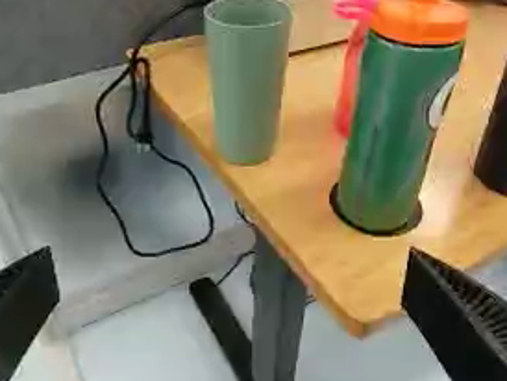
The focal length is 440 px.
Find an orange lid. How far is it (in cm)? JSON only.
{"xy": [419, 19], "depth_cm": 30.4}
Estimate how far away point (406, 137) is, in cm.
35.1
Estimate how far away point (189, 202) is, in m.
1.005
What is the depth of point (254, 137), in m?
0.475
